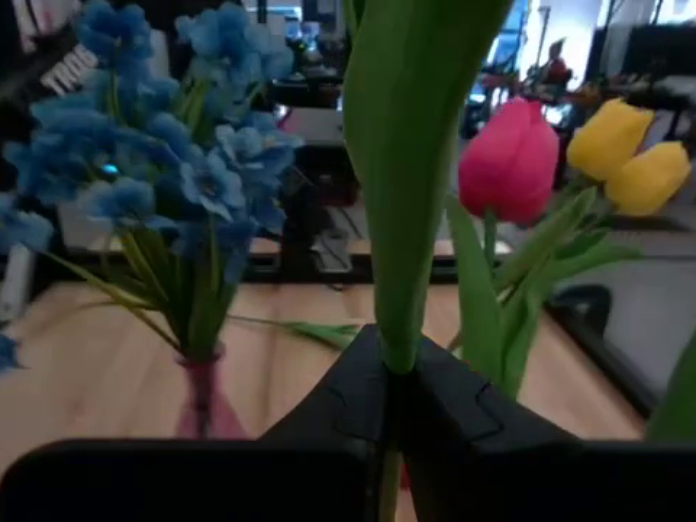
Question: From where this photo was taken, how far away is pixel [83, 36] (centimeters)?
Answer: roughly 21.5 cm

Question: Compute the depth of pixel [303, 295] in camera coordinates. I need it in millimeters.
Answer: roughly 683 mm

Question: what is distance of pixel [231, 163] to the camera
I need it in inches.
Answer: roughly 8.1 in

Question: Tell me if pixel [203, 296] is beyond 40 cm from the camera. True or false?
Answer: false

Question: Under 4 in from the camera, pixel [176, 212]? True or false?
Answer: false

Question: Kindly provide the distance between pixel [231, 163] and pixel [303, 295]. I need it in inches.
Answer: roughly 19.2 in

